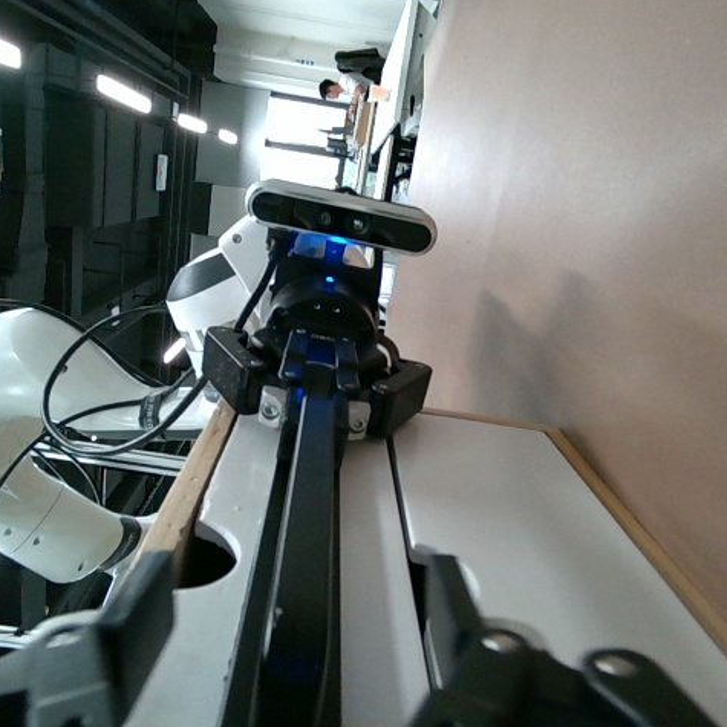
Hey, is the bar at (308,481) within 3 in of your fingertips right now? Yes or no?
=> Yes.
